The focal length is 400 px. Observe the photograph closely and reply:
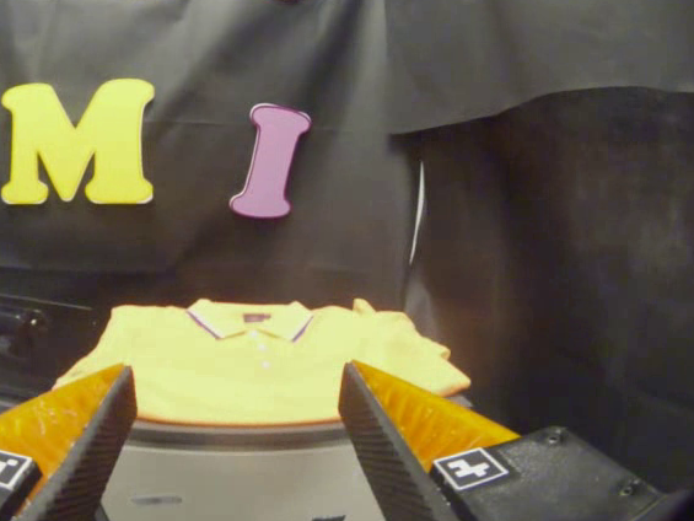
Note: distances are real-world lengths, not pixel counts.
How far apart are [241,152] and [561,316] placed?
74.6 cm

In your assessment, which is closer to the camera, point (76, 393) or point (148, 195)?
point (76, 393)

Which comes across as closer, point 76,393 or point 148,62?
point 76,393

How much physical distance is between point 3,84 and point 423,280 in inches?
43.12

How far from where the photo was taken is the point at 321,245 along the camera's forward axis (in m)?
0.931

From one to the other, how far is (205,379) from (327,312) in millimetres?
226

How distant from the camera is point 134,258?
788mm

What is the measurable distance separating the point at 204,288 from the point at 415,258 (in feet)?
1.624

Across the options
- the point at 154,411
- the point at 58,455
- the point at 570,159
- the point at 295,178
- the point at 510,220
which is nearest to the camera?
the point at 58,455

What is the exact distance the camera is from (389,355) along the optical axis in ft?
1.435

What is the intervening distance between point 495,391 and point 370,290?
40.5 cm

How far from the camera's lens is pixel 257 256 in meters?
0.906

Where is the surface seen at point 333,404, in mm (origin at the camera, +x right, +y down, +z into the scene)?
(-5, 152, 342)

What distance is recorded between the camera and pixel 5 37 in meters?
0.488

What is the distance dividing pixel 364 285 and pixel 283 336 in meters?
0.479

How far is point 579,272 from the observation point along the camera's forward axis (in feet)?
1.766

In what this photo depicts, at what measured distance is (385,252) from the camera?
916 mm

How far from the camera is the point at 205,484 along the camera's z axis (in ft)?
1.036

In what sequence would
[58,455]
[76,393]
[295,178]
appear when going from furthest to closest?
[295,178]
[76,393]
[58,455]

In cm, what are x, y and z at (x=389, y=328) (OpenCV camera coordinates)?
(5.8, 10.0, 50.4)

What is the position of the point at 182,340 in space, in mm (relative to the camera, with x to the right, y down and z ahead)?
(-186, 113, 427)

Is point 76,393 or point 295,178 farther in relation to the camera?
point 295,178

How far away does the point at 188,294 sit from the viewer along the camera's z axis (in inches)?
34.00
